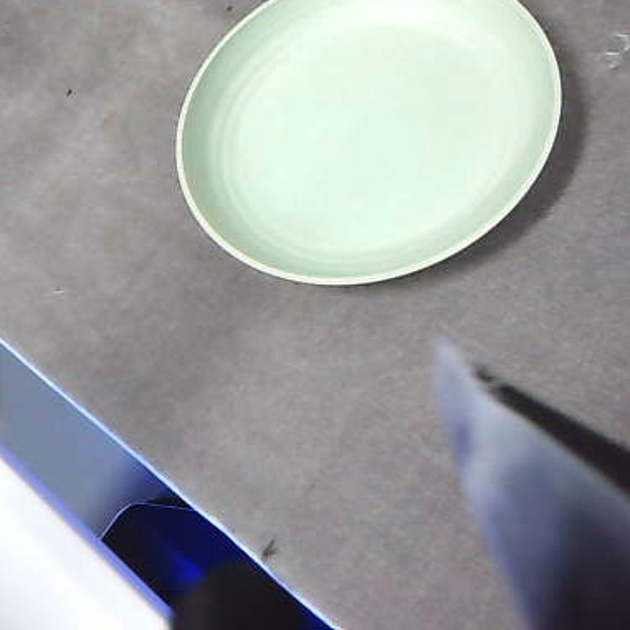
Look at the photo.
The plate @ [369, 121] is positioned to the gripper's right.
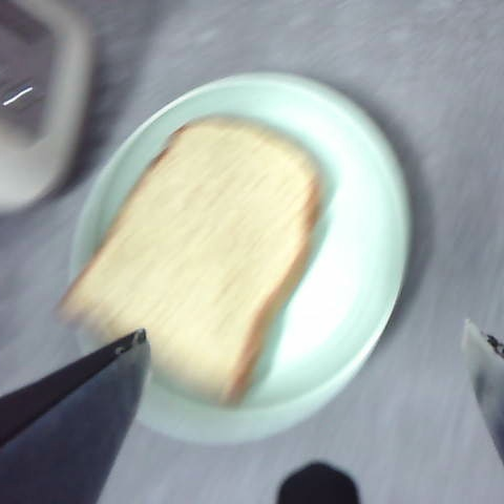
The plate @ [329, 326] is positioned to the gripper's right.
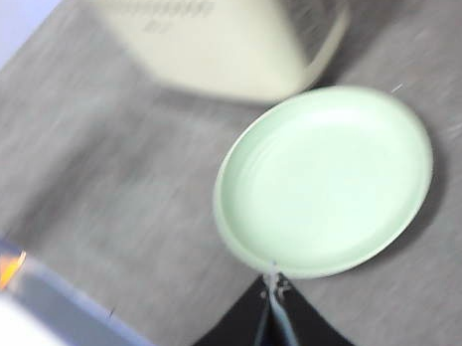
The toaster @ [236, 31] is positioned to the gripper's left.
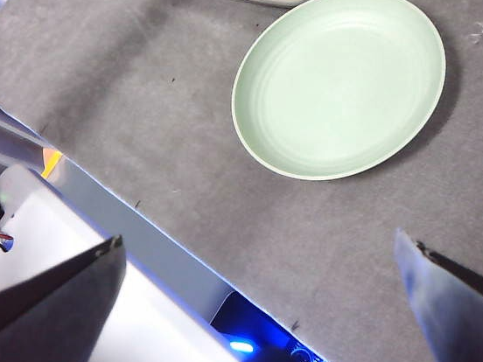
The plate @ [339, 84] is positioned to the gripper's right.
